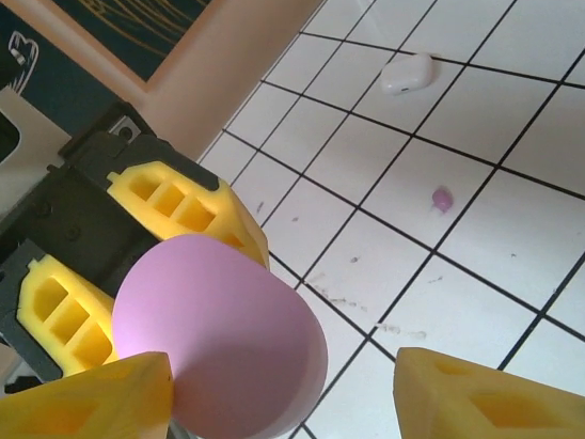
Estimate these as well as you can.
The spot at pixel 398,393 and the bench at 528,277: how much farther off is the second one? around 25.4 cm
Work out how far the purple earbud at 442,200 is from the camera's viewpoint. around 40.7 cm
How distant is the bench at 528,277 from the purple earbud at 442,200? around 10.1 cm
